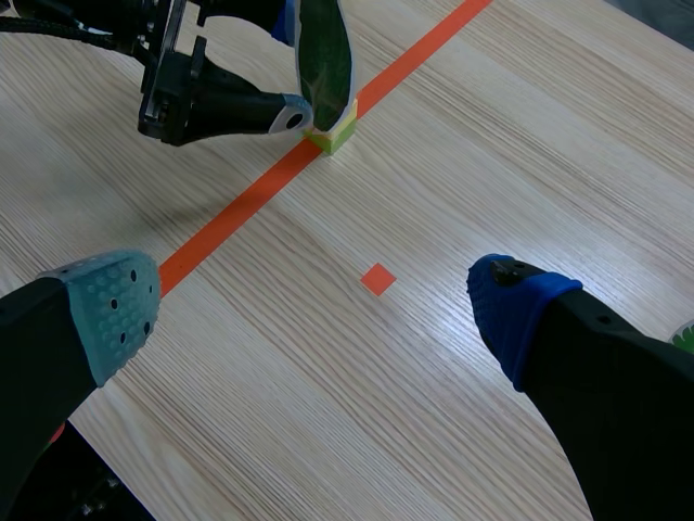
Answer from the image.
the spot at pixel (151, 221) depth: 32 cm
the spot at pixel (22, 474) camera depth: 8 cm
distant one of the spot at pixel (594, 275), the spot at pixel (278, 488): The spot at pixel (594, 275)
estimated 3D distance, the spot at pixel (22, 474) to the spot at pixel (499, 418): 27 cm
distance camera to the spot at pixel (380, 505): 26 cm
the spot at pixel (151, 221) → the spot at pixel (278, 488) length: 21 cm
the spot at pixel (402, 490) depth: 27 cm
